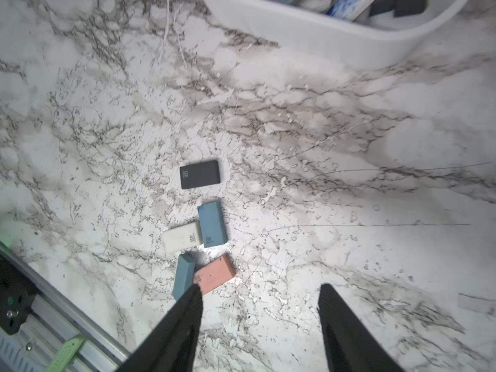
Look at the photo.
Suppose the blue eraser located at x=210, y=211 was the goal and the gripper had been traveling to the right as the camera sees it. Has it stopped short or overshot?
overshot
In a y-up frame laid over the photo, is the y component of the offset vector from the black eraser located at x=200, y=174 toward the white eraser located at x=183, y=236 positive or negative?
negative
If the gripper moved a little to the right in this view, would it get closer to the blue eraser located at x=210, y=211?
no
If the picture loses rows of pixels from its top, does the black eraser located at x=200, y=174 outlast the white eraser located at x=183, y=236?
no
